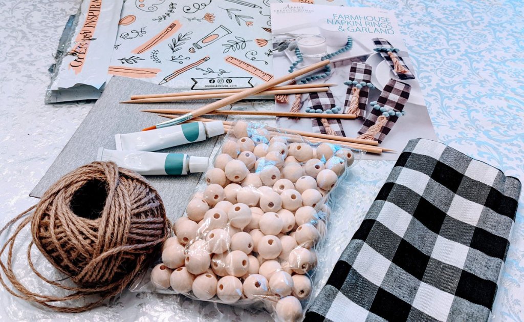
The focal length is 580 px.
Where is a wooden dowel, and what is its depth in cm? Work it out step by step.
Pixel: (222, 91)
Edge pixels: (131, 98), (335, 85)
Size in the image = √((335 − 131)² + (98 − 85)²) = 204 px
True size ≈ 19.1 cm
Distance from the camera = focal length × true size / size in the image = 580 × 19.1 / 204 = 54.3 cm
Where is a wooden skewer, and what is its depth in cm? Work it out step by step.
Pixel: (258, 112)
Edge pixels: (142, 109), (355, 115)
Size in the image = √((355 − 142)² + (115 − 109)²) = 213 px
True size ≈ 19.7 cm
Distance from the camera = focal length × true size / size in the image = 580 × 19.7 / 213 = 53.6 cm
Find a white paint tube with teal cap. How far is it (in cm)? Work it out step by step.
Pixel: (155, 162)
Edge pixels: (96, 156), (206, 167)
Size in the image = √((206 − 96)² + (167 − 156)²) = 111 px
True size ≈ 9.0 cm
Distance from the camera = focal length × true size / size in the image = 580 × 9.0 / 111 = 47.0 cm
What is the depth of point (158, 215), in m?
0.419
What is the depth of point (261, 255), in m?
0.414
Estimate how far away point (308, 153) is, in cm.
47.3
